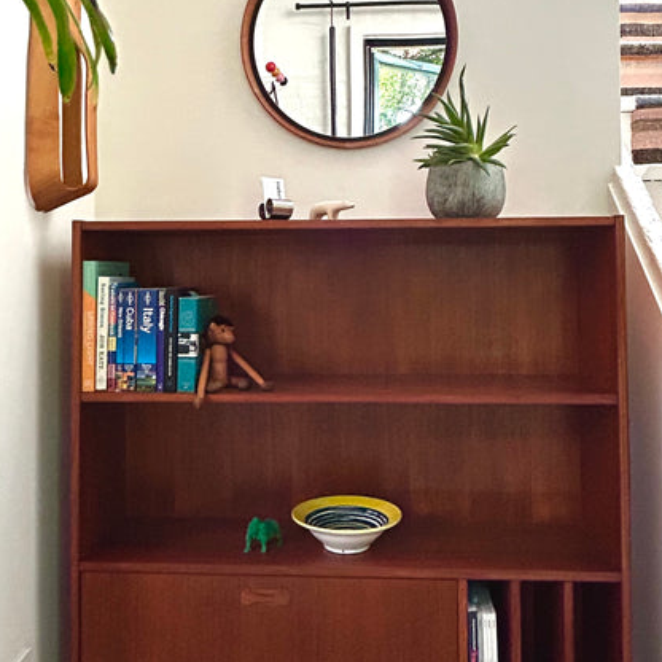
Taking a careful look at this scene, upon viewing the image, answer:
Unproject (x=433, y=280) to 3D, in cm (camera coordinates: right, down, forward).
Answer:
(23, -11, 203)

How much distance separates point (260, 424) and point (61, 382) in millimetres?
455

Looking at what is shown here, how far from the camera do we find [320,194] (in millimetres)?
2068

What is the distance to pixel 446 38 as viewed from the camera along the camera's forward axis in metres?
2.05

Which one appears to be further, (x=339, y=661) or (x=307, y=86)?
(x=307, y=86)

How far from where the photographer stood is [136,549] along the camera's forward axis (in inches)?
70.6

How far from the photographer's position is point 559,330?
2.01 metres

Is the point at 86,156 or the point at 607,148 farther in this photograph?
the point at 607,148

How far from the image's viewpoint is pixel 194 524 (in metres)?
1.99

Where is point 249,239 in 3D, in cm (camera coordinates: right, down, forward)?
(-19, -21, 203)

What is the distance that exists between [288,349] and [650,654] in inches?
39.8

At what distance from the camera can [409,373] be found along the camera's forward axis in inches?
79.7

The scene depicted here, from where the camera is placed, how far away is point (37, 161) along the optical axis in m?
1.67

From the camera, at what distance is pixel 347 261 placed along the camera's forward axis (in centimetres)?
204

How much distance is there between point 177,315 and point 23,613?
0.64m

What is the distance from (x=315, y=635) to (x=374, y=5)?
140cm

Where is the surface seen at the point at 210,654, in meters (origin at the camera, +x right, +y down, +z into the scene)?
(-0.23, 0.63, 1.68)

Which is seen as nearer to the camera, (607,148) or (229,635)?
(229,635)

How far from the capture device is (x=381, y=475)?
6.62 feet

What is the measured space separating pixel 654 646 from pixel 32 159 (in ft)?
5.08

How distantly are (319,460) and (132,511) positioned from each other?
46 cm
